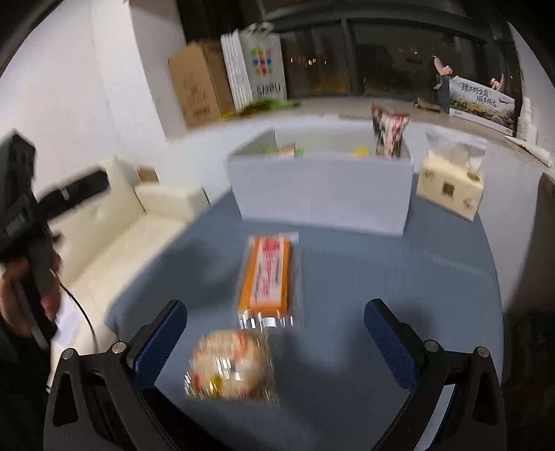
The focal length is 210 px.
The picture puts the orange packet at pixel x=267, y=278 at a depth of 0.259 m.
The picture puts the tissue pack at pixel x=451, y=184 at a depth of 0.265 m.
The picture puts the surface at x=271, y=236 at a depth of 0.339 m.
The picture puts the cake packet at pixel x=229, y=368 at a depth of 0.175 m.
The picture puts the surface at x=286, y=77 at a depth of 0.882 m.
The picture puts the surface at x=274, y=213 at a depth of 0.356 m.
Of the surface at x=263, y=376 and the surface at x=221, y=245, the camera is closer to the surface at x=263, y=376.
